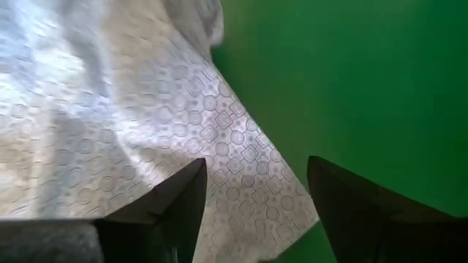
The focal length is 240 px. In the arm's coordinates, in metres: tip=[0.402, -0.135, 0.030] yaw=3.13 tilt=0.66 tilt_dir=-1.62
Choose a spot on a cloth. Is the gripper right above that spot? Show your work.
Cloth: at (121, 106)
Spot straight below the gripper: (250, 180)
Gap right in the picture ≈ -0.082 m
Gap up in the picture ≈ 0.046 m
Picture right, in the arm's axes = (cos(yaw), sin(yaw)) = (cos(3.13), sin(3.13)) = (-1.000, 0.012)
Picture up, in the arm's axes = (-sin(yaw), cos(yaw)) = (-0.012, -1.000)
Move = gap right × picture right + gap up × picture up = -0.082 × (-1.000, 0.012) + 0.046 × (-0.012, -1.000) = (0.081, -0.047) m
New position = tip + move = (0.402, -0.135) + (0.081, -0.047) = (0.483, -0.182) m
Length of the move = √(0.081² + (-0.047)²) = 0.094 m
Lined up (within 0.02 m)? 0.094 ≥ 0.02, so no
